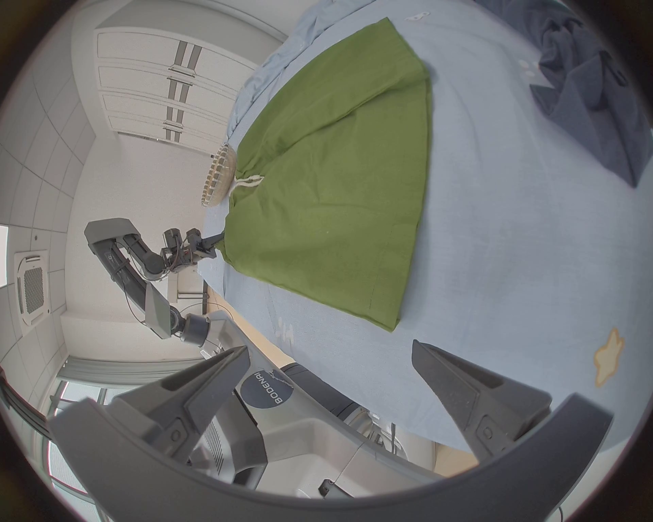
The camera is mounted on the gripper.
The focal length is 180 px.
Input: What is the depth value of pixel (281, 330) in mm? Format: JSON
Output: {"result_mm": 242}
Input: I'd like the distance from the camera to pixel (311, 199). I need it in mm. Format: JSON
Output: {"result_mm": 220}
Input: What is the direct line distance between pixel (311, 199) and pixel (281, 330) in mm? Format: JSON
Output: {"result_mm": 186}
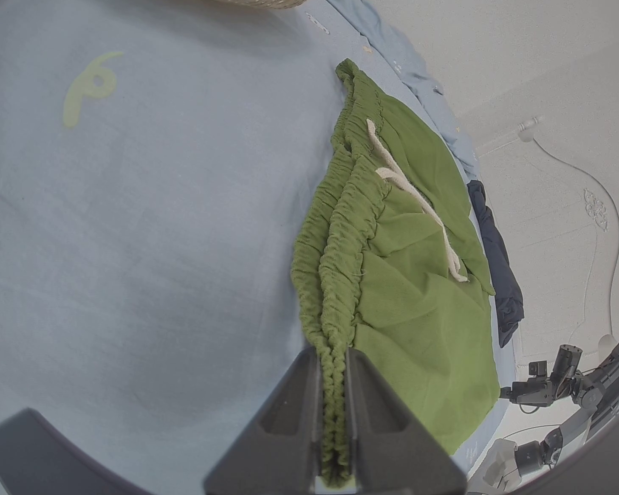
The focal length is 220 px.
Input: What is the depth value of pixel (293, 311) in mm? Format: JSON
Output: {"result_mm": 104}
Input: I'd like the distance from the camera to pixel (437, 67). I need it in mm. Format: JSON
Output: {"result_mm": 1126}
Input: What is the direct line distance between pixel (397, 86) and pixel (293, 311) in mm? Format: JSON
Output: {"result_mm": 576}
